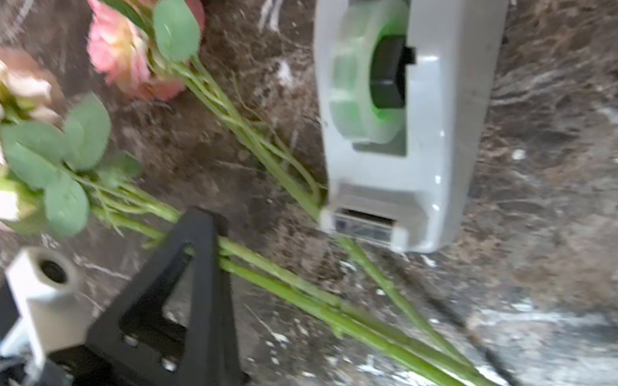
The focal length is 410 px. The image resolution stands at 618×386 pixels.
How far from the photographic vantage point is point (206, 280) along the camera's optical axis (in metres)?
0.179

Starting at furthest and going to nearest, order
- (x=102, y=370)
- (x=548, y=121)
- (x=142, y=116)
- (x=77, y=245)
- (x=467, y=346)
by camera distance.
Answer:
(x=77, y=245), (x=142, y=116), (x=467, y=346), (x=548, y=121), (x=102, y=370)

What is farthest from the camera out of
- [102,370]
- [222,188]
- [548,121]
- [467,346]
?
[222,188]

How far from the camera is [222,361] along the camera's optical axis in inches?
7.12

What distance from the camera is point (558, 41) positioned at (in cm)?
18.3

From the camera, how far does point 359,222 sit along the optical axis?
0.184 meters

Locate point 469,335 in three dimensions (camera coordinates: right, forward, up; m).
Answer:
(0.068, 0.215, -0.060)

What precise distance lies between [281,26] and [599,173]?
0.498 feet

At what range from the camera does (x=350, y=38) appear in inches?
6.12

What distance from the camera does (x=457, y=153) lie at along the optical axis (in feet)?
0.585

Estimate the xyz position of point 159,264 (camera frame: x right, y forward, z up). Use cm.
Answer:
(-7.0, 18.4, -3.2)

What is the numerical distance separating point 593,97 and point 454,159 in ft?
0.163

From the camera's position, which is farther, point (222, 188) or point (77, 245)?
point (77, 245)

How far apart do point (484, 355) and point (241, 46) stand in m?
0.195

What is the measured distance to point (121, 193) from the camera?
0.650 ft

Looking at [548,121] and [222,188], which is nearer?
[548,121]

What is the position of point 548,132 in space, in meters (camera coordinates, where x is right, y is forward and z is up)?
(0.087, 0.189, 0.022)

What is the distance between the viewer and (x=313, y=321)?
0.255 metres

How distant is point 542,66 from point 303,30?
106 millimetres

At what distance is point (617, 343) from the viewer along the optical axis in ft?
0.623

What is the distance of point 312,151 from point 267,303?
0.098 m

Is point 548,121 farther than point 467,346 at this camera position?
No
